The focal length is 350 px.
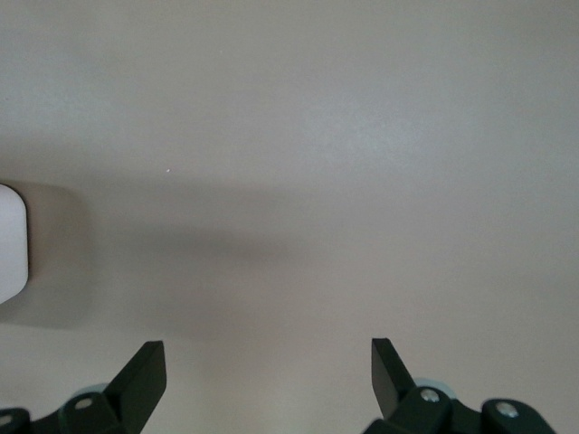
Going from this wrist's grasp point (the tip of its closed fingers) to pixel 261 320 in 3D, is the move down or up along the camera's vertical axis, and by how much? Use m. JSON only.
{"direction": "down", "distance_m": 0.116}

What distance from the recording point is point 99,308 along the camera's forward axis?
1.996ft

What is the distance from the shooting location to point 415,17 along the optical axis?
19.99 inches

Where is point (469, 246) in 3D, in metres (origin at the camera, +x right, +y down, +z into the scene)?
(0.289, 0.045, 0.564)

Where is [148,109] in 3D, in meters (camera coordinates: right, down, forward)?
(-0.224, -0.170, 0.546)

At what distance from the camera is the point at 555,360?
0.592 meters

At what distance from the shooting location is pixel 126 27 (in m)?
0.526

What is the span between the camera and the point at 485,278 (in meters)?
0.572

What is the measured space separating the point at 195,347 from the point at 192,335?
0.023m

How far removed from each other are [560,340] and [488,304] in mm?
141

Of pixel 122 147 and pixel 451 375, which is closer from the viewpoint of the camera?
pixel 122 147

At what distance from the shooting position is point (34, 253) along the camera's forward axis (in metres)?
0.595

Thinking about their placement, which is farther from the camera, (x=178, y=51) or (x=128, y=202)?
(x=128, y=202)

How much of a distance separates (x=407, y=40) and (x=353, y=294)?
1.323 ft

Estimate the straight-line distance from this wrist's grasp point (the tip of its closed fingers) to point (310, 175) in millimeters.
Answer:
413

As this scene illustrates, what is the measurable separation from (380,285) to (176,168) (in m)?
0.383

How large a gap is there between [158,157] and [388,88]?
0.374 meters

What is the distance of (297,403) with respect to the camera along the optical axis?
626mm

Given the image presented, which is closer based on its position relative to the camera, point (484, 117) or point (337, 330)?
point (484, 117)

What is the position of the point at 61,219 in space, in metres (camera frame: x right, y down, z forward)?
(-0.386, 0.001, 0.583)

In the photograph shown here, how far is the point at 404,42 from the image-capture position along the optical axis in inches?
20.26

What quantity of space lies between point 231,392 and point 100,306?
27.6cm

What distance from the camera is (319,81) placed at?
52.9 cm

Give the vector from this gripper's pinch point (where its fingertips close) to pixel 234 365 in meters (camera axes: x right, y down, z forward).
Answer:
(-0.090, 0.201, 0.454)

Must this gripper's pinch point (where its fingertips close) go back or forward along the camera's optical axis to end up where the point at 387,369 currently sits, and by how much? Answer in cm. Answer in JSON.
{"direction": "back", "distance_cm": 4.1}
